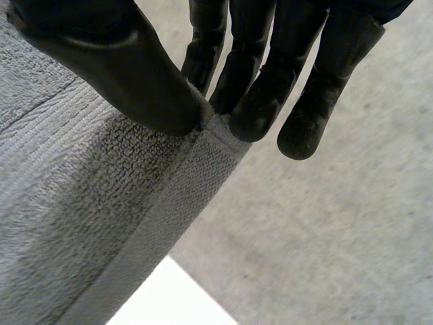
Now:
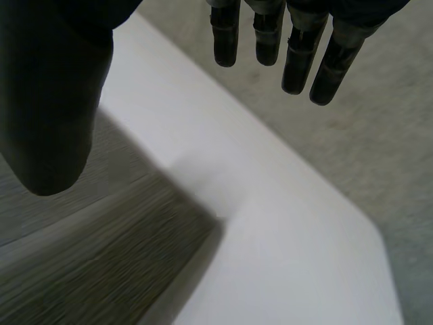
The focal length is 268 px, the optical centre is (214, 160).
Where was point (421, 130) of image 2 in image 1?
[311, 285]
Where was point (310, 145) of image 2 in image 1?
[228, 294]
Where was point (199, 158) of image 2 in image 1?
out of view
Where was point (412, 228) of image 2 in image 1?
out of view
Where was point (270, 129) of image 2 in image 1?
[193, 279]
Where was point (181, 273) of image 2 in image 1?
out of view
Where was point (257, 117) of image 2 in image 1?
[182, 267]
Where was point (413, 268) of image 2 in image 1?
out of view
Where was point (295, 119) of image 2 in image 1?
[213, 271]
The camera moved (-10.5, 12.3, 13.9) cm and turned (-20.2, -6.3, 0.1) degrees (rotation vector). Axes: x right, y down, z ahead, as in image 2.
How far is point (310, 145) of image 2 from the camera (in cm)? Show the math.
Same point in image 1: (228, 294)
Lens distortion: small
With the camera's turn undone = (228, 294) rotated by (20.2, 6.3, -0.1) degrees = (255, 191)
Disparity in x = 255 - 310 = -55 px
Pixels from centre = 255 - 214 = 41 px
Depth = (focal length * move right - pixels from centre * move ahead) / disparity = (268 * (-10.5) - 41 * 13.9) / (-55) = (-2814 - 569.9) / (-55) = -3383.9 / (-55) = 61.5 cm
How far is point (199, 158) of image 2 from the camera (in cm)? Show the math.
Same point in image 1: out of view, so can't triangulate
Estimated depth ≈ 35.9 cm
